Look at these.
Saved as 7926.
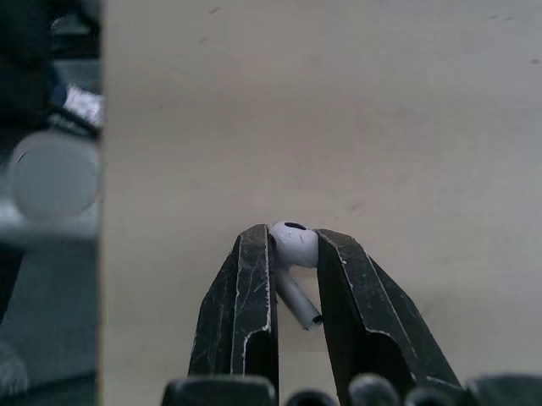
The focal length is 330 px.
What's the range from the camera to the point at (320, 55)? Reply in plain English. The z-distance from the camera to the point at (320, 55) is 12.0 centimeters.
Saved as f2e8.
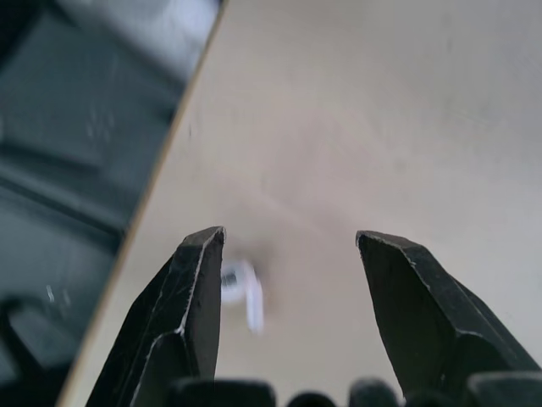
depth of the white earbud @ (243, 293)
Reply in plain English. The photo places the white earbud @ (243, 293) at a depth of 12.1 centimeters.
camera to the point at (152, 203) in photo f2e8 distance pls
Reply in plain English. In camera coordinates, the point at (152, 203) in photo f2e8 has a depth of 12.4 centimeters.
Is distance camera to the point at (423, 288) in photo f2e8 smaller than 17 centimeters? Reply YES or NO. YES
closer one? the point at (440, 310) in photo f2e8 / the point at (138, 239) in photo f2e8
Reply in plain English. Depth-wise, of the point at (440, 310) in photo f2e8 and the point at (138, 239) in photo f2e8, the nearer is the point at (440, 310) in photo f2e8.
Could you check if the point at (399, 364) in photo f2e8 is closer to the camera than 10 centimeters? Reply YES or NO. YES
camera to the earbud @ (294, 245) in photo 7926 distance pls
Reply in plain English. The photo places the earbud @ (294, 245) in photo 7926 at a depth of 9.1 centimeters.
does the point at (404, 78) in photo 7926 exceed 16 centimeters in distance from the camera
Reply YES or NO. NO
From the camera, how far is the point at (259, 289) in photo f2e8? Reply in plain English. The range from the camera to the point at (259, 289) in photo f2e8 is 12.1 centimeters.
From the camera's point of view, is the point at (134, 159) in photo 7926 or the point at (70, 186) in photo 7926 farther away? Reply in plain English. From the camera's viewpoint, the farther of the point at (70, 186) in photo 7926 and the point at (134, 159) in photo 7926 is the point at (70, 186) in photo 7926.
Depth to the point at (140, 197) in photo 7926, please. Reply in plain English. Relative to the camera, the point at (140, 197) in photo 7926 sits at a depth of 10.4 centimeters.
